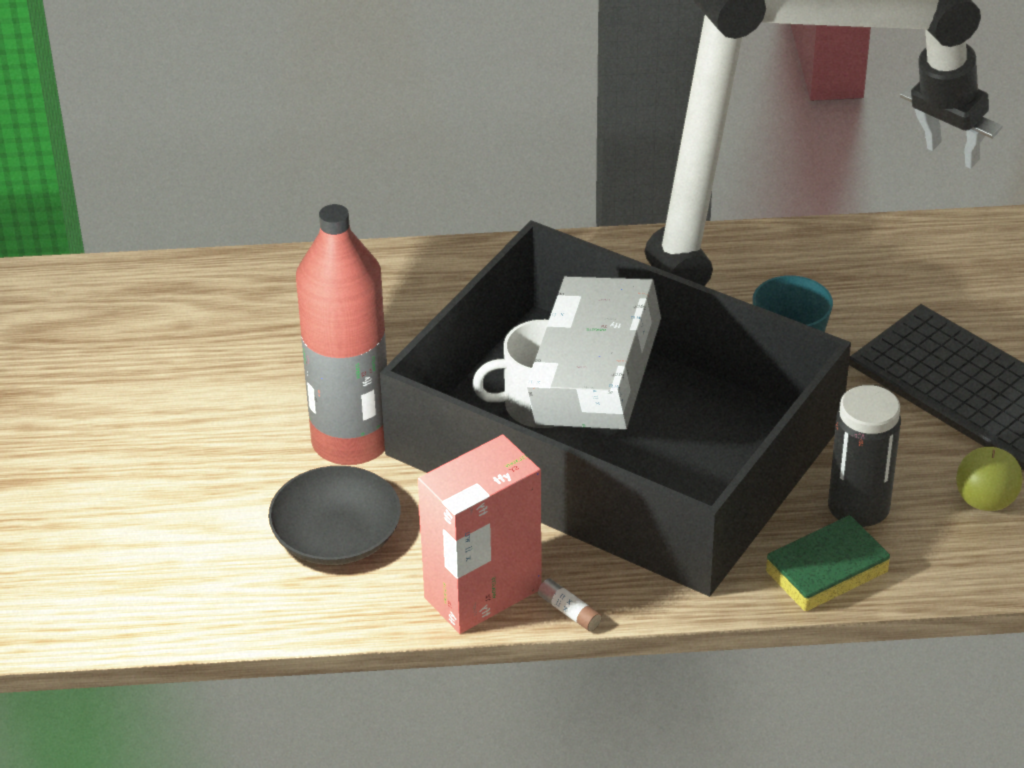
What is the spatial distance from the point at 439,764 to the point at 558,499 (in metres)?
1.10

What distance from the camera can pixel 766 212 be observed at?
4.52m

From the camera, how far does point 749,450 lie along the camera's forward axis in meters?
2.70

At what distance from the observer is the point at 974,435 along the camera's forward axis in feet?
8.88

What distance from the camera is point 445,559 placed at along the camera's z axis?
2465 mm

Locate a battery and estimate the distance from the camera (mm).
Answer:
(569, 604), 2518 mm

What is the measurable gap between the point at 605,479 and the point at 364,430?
292 millimetres

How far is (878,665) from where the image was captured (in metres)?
3.72

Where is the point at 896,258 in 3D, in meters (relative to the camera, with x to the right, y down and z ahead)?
(0.452, -0.148, 2.945)

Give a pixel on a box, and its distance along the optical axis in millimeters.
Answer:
[481,533], 2444 millimeters

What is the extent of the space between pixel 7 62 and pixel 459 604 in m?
1.43

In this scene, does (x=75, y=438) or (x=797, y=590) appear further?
(x=75, y=438)

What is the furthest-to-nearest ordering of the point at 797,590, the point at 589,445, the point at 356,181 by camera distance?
the point at 356,181 > the point at 589,445 > the point at 797,590

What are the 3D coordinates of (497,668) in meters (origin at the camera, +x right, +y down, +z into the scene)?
(-0.022, 0.423, 3.723)

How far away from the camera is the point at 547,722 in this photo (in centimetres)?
364.5

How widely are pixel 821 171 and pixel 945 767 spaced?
1394 millimetres

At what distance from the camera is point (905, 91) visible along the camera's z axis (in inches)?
111.73

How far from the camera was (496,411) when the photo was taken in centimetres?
275.4

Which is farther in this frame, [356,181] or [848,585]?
[356,181]
